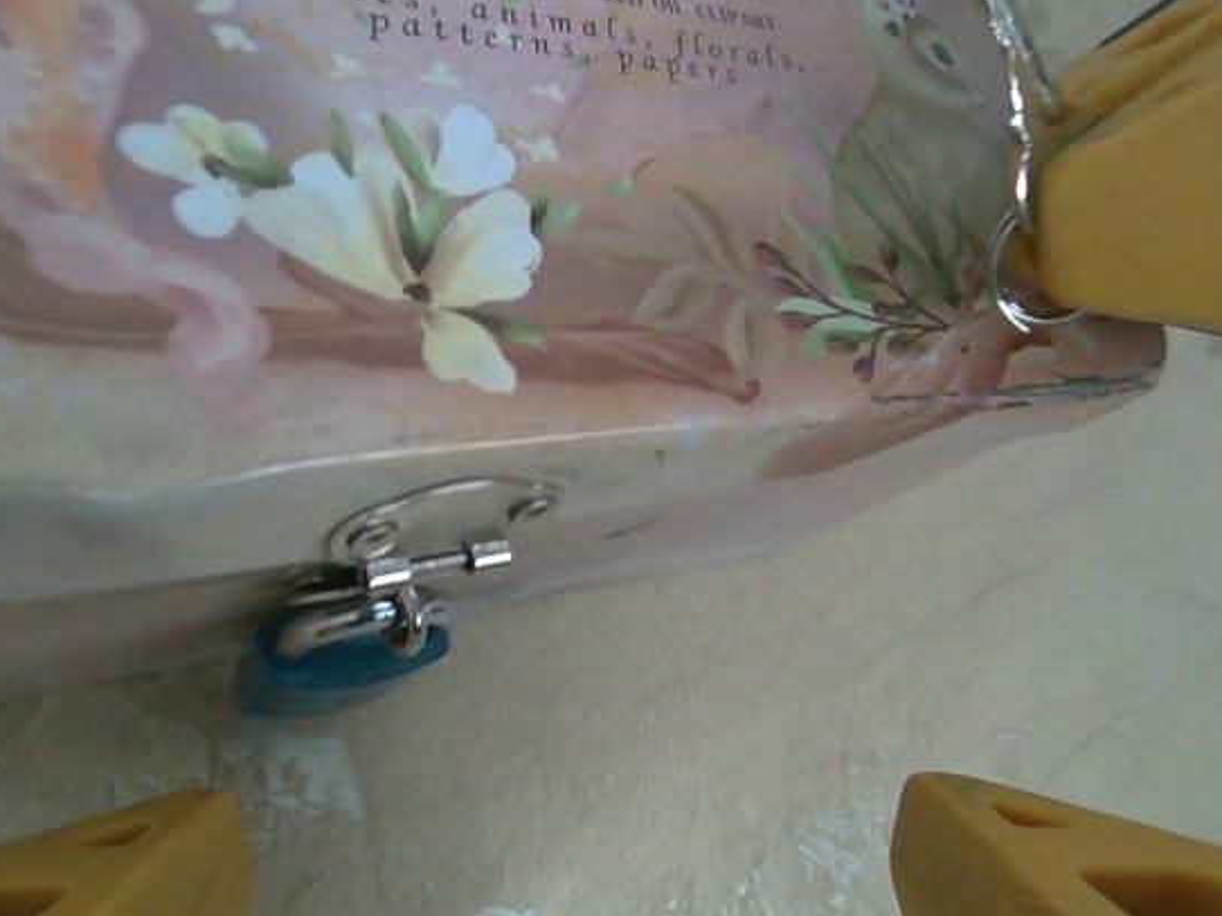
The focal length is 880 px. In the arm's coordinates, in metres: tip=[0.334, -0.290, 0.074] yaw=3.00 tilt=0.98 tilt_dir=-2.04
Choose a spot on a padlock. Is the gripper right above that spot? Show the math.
Padlock: pixel (343, 669)
Spot straight below the gripper: (407, 851)
Error right in the picture ≈ -0.022 m
Error up in the picture ≈ 0.018 m
Picture right, in the arm's axes = (cos(yaw), sin(yaw)) = (cos(3.00), sin(3.00)) = (-0.990, 0.141)
Picture up, in the arm's axes = (-sin(yaw), cos(yaw)) = (-0.141, -0.990)
Move = error right * picture right + error up * picture up = -0.022 * (-0.990, 0.141) + 0.018 * (-0.141, -0.990) = (0.019, -0.021) m
New position = tip + move = (0.334, -0.290) + (0.019, -0.021) = (0.353, -0.311) m
Length of the move = sqrt(0.019^2 + (-0.021)^2) = 0.028 m
Lined up (within 0.02 m)? 0.028 >= 0.02, so no
